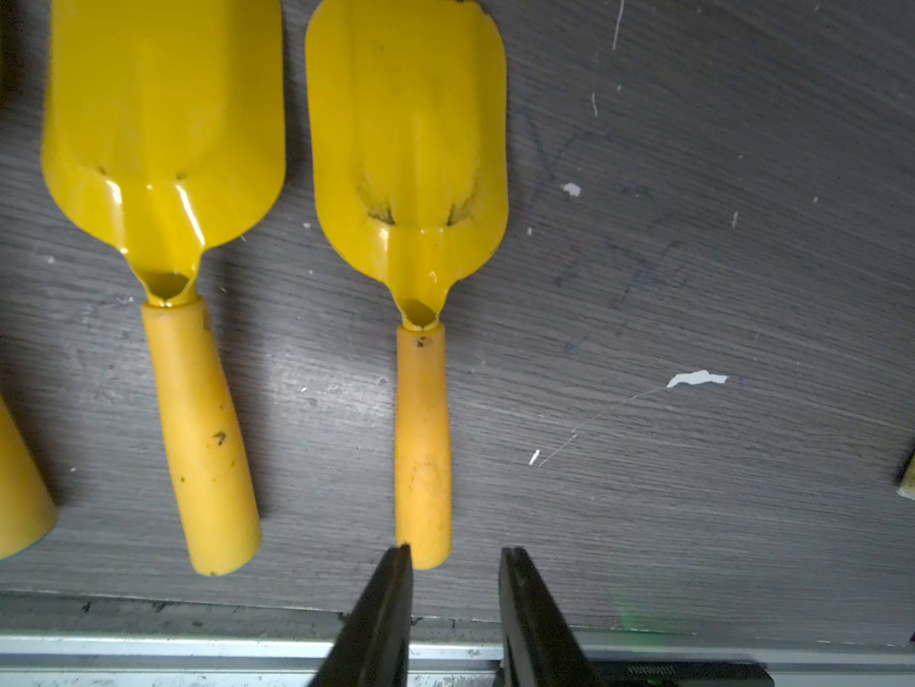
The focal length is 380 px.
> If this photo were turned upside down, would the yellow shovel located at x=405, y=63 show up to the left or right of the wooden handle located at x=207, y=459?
left
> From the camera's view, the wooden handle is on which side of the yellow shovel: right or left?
left
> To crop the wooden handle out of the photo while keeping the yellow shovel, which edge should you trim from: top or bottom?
bottom
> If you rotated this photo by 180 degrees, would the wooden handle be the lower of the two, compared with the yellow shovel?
no
